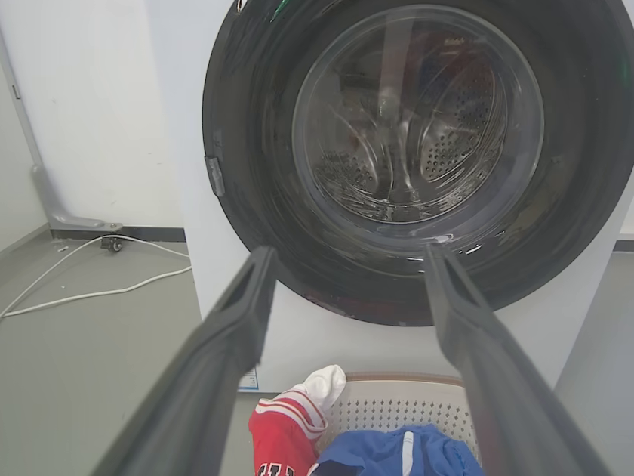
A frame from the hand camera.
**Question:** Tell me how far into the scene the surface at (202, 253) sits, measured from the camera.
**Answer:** Somewhere near 55.2 cm.

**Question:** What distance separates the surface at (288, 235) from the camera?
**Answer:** The depth is 48.9 cm.

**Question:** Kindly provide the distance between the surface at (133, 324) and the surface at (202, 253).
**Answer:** Close to 49.1 cm.

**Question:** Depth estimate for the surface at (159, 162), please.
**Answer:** It's 111.5 cm away.

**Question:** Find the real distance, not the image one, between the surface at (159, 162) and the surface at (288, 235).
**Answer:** Roughly 77.8 cm.

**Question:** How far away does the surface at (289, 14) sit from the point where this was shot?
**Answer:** It's 37.1 cm away.

